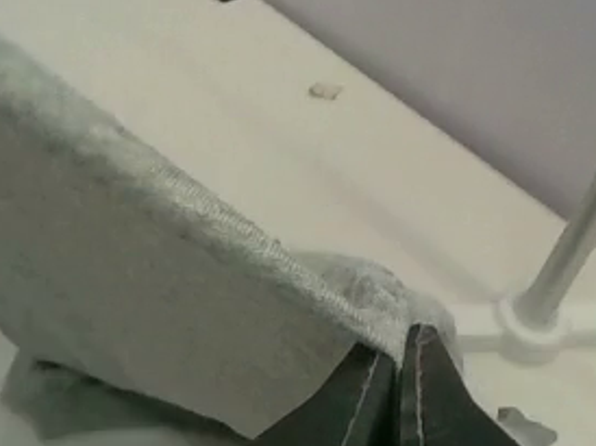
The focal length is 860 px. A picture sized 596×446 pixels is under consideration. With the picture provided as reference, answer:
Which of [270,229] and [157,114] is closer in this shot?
[270,229]

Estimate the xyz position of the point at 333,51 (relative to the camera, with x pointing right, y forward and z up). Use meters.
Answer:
(0.037, 0.854, 0.170)

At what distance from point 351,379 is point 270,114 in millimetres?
632

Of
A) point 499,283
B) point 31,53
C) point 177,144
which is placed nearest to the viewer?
point 499,283

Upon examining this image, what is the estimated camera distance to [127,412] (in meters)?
0.529

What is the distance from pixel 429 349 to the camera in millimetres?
127

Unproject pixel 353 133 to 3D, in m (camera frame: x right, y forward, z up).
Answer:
(0.048, 0.731, 0.076)

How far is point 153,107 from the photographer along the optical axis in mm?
722

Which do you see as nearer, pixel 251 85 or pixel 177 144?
pixel 177 144

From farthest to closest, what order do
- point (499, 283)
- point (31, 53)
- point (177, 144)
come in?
point (31, 53) > point (177, 144) > point (499, 283)

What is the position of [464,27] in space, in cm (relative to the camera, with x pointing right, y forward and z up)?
(14.6, 73.9, 17.2)

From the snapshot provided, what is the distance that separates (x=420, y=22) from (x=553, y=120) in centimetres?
15.4

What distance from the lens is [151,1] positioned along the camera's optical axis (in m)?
0.822

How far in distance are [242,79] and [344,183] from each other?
14.4 centimetres

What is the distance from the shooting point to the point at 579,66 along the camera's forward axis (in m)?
0.671

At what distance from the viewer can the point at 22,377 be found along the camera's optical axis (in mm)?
540

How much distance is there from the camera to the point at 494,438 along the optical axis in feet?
0.298

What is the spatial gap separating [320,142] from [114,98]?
0.169 metres

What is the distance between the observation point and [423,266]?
25.18 inches

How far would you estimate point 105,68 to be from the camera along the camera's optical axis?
74.8 centimetres

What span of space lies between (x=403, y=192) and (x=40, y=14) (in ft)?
1.166
